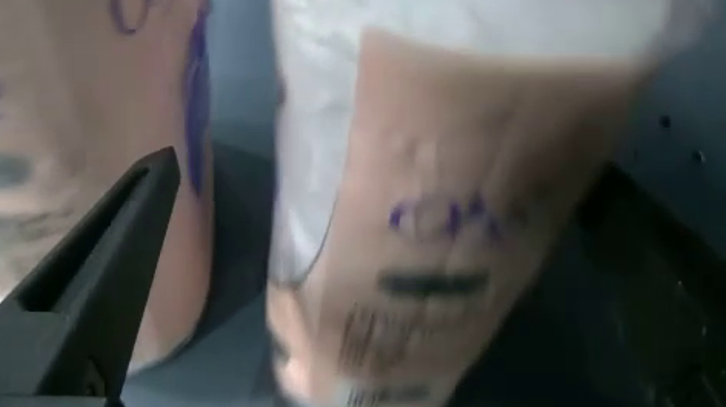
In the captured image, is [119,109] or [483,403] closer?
[119,109]

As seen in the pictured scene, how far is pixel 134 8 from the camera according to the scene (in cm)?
11.8

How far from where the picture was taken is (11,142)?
4.49 inches

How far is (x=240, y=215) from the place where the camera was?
0.27 metres

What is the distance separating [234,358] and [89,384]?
0.14 metres

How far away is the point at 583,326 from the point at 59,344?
25.2 cm

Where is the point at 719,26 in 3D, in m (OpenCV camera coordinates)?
(0.171, -0.086, 0.248)

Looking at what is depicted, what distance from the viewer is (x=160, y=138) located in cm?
14.6

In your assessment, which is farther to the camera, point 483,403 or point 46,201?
point 483,403

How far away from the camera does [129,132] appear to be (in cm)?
13.5

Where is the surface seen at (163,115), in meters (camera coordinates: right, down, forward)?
(-0.059, -0.026, 0.145)

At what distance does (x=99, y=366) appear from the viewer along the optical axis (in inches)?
3.33

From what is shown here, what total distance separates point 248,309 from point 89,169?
114 millimetres

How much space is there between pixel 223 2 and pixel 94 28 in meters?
0.33

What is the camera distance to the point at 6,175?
122 millimetres

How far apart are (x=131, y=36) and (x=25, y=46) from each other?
0.03m

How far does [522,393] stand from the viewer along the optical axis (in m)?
0.24

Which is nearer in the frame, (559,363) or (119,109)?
(119,109)

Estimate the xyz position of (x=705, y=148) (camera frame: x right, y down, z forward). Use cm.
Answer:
(16.3, -2.7, 24.7)

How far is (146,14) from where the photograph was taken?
0.403 feet

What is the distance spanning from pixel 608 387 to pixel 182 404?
19.3 cm
